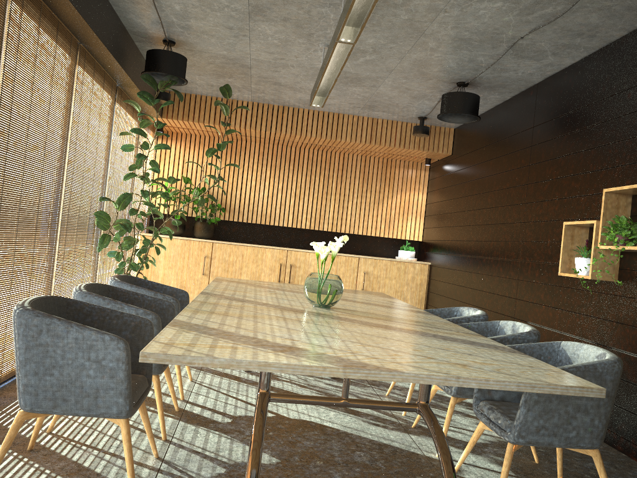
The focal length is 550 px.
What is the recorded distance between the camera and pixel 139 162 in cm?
698

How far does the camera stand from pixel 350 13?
11.7 feet

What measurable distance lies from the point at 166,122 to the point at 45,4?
4.36 metres

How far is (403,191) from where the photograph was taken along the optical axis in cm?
1006

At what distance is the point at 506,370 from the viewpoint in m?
2.37

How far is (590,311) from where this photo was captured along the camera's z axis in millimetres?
4925

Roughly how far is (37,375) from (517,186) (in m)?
5.57

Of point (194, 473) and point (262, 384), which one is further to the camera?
point (194, 473)

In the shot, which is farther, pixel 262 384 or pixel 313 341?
pixel 262 384

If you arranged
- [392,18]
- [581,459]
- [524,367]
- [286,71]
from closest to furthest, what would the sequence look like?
[524,367], [581,459], [392,18], [286,71]

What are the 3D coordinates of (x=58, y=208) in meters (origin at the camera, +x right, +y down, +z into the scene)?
(-2.47, -0.29, 5.23)

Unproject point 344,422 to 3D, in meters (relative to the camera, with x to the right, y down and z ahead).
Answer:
(0.21, 1.45, 4.36)

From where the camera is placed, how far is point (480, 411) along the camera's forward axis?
11.3 feet

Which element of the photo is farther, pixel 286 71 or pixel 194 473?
pixel 286 71

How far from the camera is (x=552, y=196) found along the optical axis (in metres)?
5.77

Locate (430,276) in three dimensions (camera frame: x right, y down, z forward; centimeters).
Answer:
(191, 64, 944)

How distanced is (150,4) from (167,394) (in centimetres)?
361

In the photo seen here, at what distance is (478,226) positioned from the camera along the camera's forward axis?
760 centimetres

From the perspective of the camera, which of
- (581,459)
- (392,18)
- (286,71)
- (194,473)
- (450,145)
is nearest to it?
(194,473)

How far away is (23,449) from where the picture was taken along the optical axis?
3.26 meters

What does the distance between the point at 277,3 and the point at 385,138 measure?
4.24 metres

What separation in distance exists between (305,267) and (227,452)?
5.81 m

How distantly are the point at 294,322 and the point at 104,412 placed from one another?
1074mm
